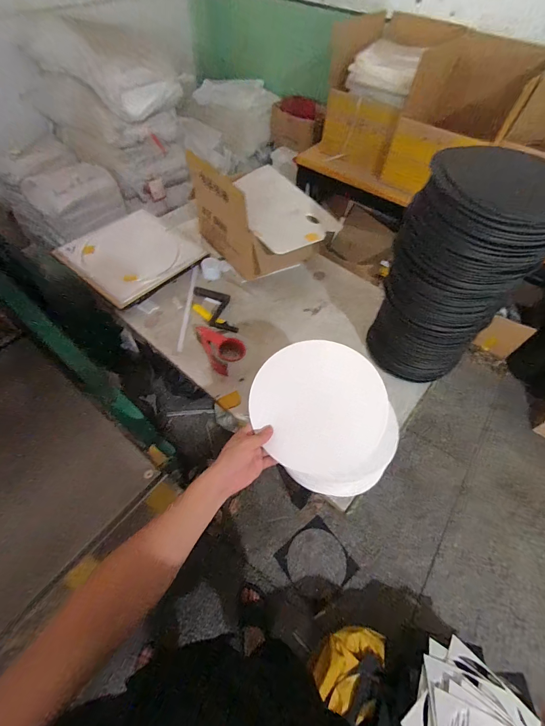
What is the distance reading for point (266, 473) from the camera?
1.428 m

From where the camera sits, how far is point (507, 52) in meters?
1.350

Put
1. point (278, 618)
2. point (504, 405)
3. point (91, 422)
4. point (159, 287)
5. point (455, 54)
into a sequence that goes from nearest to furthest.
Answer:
point (91, 422)
point (159, 287)
point (278, 618)
point (455, 54)
point (504, 405)

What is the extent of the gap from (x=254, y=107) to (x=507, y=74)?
1.425 meters

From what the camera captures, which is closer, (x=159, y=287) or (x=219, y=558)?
(x=159, y=287)

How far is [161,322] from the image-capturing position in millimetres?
989

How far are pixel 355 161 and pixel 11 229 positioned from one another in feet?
5.123

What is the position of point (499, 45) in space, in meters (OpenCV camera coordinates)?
(0.979, -1.369, 1.343)

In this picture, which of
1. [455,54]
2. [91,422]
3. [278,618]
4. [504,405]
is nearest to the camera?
[91,422]

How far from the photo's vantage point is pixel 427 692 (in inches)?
33.49

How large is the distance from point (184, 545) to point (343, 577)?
3.623 ft

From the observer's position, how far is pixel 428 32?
154.6cm

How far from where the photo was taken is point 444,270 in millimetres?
658

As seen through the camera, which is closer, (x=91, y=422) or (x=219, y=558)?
(x=91, y=422)

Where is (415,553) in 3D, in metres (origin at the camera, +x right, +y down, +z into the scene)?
(0.611, 0.814, 1.327)

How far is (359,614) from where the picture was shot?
1212 mm

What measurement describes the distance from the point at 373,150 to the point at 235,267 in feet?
3.540

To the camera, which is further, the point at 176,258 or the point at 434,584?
the point at 434,584

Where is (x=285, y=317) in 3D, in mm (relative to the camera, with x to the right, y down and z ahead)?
(41, -147, 998)

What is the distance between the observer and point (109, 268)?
39.48 inches

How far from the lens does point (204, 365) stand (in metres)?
0.890

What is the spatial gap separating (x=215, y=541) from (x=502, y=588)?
1176 millimetres

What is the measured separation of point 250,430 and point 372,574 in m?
1.124
